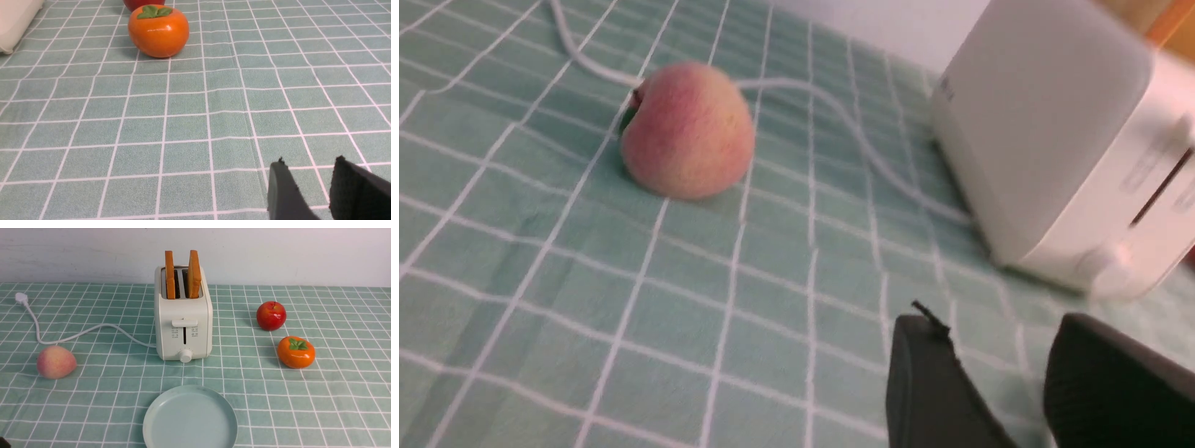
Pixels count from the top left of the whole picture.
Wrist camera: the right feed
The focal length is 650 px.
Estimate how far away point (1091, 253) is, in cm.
41.6
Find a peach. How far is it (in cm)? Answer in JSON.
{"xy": [687, 130], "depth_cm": 33.5}
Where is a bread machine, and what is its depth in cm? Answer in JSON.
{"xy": [1049, 130], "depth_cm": 42.9}
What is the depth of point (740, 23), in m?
0.648
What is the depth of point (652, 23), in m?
0.569
